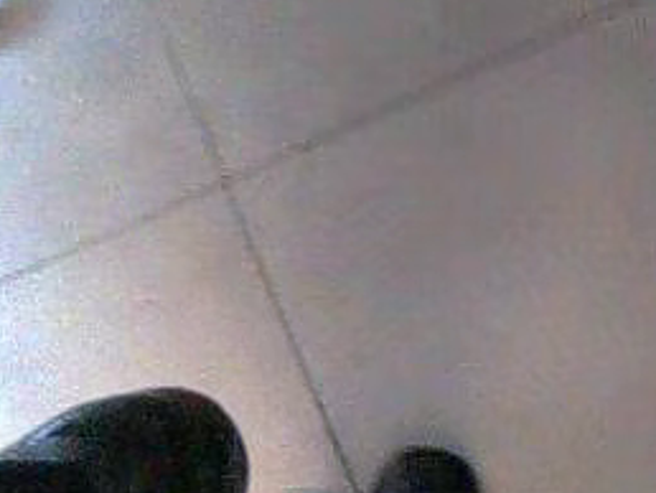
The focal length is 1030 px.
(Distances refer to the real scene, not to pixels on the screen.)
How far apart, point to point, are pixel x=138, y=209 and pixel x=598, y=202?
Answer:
Around 12 in.
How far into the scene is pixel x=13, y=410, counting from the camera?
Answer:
That's 27 in.
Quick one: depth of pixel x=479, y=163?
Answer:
About 26 in.
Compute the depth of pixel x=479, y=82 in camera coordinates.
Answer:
Around 26 in.
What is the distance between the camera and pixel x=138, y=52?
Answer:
It's roughly 28 in from the lens.
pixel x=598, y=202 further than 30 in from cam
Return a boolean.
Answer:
False
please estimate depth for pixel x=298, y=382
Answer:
Somewhere near 25 in.
